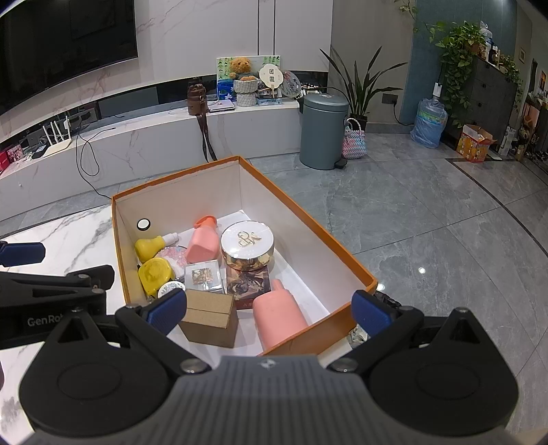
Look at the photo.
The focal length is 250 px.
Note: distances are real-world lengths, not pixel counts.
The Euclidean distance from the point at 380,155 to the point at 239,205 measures 4.7 ft.
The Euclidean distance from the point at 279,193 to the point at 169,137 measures 3.7 ft.
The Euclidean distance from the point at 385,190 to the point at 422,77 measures 4.3 ft.
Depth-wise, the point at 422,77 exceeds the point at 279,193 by 4.1 ft.
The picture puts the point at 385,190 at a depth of 4.1 ft.
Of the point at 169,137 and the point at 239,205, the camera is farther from the point at 169,137.
